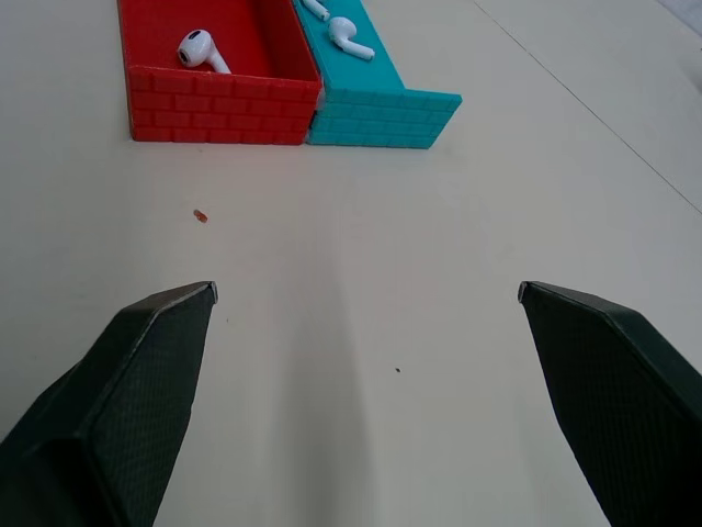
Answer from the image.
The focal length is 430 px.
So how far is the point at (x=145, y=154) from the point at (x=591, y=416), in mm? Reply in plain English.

I'd say 197 mm.

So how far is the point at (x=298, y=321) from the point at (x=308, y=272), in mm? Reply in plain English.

I'd say 24 mm.

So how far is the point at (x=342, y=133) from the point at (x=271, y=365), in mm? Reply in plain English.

I'd say 134 mm.

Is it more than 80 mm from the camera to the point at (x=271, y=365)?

Yes

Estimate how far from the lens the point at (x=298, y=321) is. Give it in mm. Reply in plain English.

The depth is 170 mm.

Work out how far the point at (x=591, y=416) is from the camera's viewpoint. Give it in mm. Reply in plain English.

Maybe 72 mm.

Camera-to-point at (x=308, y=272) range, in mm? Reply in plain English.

The depth is 184 mm.

